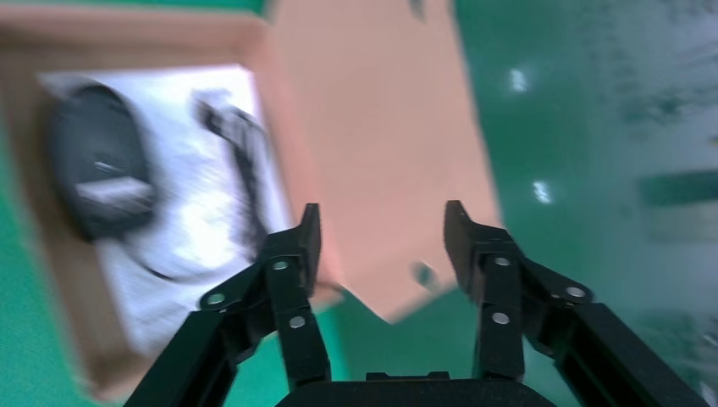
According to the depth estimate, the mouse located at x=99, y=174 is 25 centimeters from the camera.
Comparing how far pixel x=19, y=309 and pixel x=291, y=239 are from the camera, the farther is pixel x=19, y=309.
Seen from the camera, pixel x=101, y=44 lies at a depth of 27 centimeters.
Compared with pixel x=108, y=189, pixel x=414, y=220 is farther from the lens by 10 centimeters.
